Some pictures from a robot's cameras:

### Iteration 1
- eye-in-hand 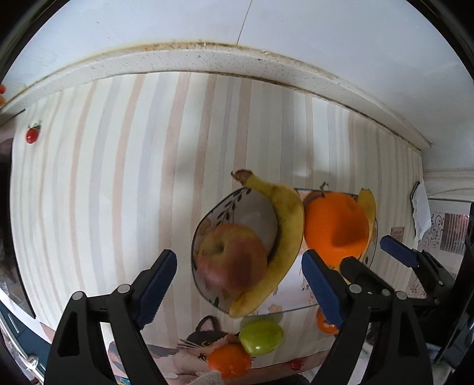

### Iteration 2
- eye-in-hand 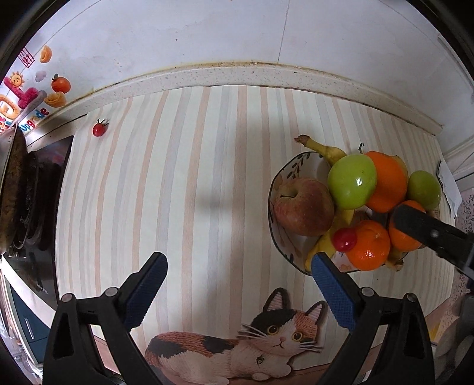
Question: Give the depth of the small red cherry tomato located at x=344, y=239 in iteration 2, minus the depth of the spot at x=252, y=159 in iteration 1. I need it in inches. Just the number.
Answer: -1.9

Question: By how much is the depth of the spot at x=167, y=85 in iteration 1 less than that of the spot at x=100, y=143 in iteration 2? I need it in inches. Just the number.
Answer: 2.9

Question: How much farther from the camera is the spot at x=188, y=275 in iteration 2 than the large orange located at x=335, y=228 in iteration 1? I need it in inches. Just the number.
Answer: 2.3

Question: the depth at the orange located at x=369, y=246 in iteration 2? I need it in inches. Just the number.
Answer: 6.4

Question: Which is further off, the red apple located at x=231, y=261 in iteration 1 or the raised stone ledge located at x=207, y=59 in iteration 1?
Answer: raised stone ledge

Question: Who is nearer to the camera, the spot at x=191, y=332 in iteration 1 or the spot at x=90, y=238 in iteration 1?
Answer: spot at x=90, y=238 in iteration 1

